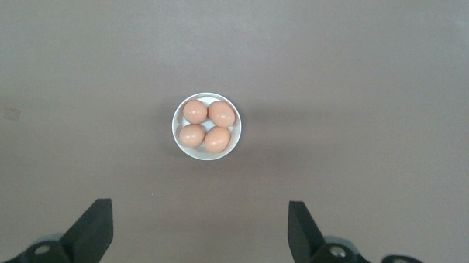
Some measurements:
Q1. Along the line the hand is pointing, how far ahead of the fingertips does the tan egg at x=218, y=137 lie? (in cm) Number only.
A1. 35.2

Q2. left/right distance from the fingertips to the tan egg at x=218, y=137
(in cm) Number only. Use signs: + is left.
A2. -0.6

Q3. Robot self-check: advance 50 centimeters in gripper direction; still short of the bowl at x=199, y=152? True or false?
A3. false

